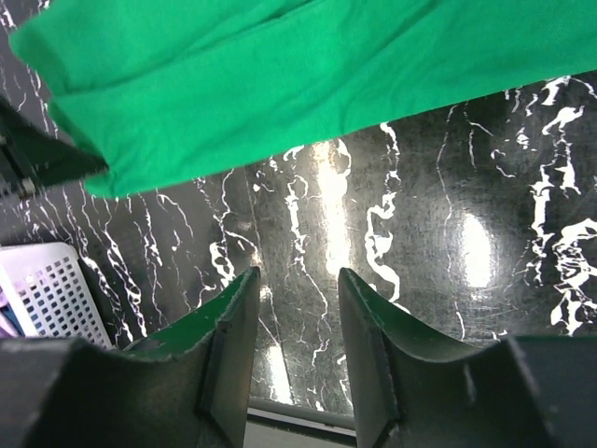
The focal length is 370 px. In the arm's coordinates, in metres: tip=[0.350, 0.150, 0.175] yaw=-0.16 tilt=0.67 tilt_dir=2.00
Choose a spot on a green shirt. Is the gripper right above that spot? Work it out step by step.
Green shirt: at (281, 84)
Going straight down, the gripper lands at: (384, 190)
Gap right in the picture ≈ -0.082 m
Gap up in the picture ≈ 0.081 m
Picture right, in the arm's axes = (cos(yaw), sin(yaw)) = (cos(-0.16), sin(-0.16)) = (0.987, -0.159)
Picture up, in the arm's axes = (-sin(yaw), cos(yaw)) = (0.159, 0.987)
Move = gap right × picture right + gap up × picture up = -0.082 × (0.987, -0.159) + 0.081 × (0.159, 0.987) = (-0.068, 0.093) m
Goal = tip + move = (0.350, 0.150) + (-0.068, 0.093) = (0.282, 0.243) m
Distance to move = √((-0.068)² + 0.093²) = 0.115 m
Lined up (within 0.02 m)? 0.115 ≥ 0.02, so no
